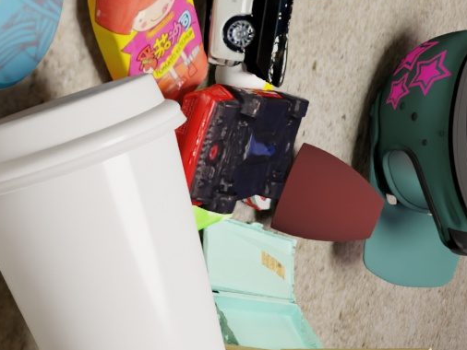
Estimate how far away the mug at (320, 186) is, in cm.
80.1
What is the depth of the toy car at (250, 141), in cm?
60.5
